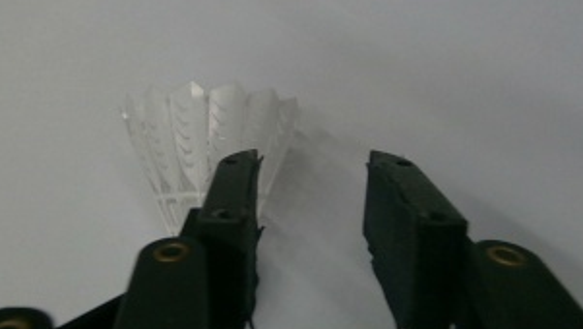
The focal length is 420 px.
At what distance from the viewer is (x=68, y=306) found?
0.16 m

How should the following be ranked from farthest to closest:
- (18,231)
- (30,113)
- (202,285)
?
(30,113) > (18,231) > (202,285)

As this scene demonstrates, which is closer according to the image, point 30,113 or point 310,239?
point 310,239

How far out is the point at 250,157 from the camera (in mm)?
108

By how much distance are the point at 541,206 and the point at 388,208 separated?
86 millimetres

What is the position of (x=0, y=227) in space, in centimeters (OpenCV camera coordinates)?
(-13.0, 2.8, 18.2)

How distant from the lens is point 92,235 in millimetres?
173

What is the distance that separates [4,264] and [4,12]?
0.15m

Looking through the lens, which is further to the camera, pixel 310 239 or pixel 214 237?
pixel 310 239

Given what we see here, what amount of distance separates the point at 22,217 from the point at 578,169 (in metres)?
0.22

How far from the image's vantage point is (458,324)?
7.4 cm

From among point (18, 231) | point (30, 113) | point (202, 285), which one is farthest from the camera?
point (30, 113)

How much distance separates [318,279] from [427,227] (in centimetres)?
8.4

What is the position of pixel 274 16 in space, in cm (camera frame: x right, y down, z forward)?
(-0.9, -7.1, 19.8)

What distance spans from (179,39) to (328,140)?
0.09m

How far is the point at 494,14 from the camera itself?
0.581ft

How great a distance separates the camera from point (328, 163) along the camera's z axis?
16.6 cm

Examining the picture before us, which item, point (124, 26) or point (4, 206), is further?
point (124, 26)

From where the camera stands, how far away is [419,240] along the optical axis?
0.07 m

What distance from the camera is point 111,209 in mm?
175

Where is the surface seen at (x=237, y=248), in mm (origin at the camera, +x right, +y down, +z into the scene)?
(-10, 15, 75)

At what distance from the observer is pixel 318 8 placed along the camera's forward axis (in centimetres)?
19.5

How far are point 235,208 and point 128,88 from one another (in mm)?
144
